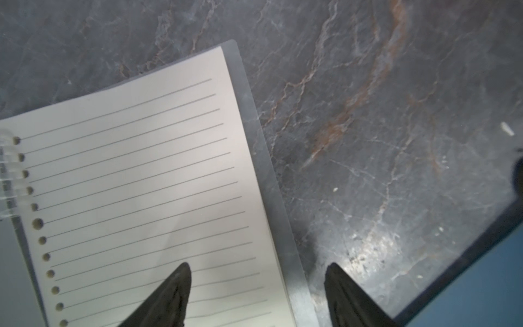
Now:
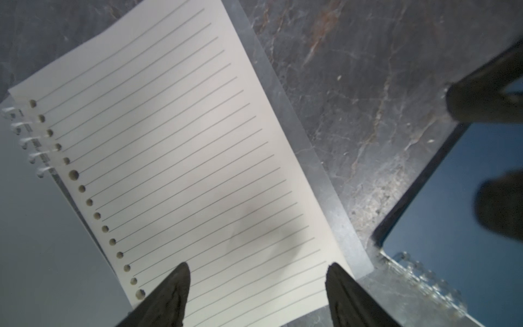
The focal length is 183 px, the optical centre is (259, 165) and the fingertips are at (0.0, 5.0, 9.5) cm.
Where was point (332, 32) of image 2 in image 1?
[336, 144]
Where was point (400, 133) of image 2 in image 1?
[389, 261]
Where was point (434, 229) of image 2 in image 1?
out of view
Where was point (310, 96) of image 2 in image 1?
[303, 200]
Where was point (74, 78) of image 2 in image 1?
[66, 125]
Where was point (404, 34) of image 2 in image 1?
[406, 164]
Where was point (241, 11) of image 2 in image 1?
[251, 102]
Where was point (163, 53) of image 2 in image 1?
[164, 124]
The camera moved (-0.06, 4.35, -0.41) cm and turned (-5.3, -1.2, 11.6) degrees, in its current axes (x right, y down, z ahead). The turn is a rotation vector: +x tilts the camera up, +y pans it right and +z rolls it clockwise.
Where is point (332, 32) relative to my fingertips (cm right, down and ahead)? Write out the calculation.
Same point in image 1: (336, 144)
Lens distortion: small, but non-square pixels can throw off triangulation
Estimated depth ≈ 10.7 cm
Right of the camera ≈ 4.3 cm
Down from the camera ≈ -7.3 cm
Offset = (right, down, depth) - fingertips = (4.3, -7.3, 10.7) - (0.0, 5.0, 9.5) = (4.3, -12.3, 1.2) cm
Is that point where the fingertips would close? no
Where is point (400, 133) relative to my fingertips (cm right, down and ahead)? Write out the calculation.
Same point in image 1: (389, 261)
Lens distortion: small, but non-square pixels can throw off triangulation
Estimated depth ≈ 11.1 cm
Right of the camera ≈ 8.5 cm
Down from the camera ≈ -1.8 cm
Offset = (right, down, depth) - fingertips = (8.5, -1.8, 11.1) - (0.0, 5.0, 9.5) = (8.5, -6.8, 1.6) cm
Is that point where the fingertips would close? no
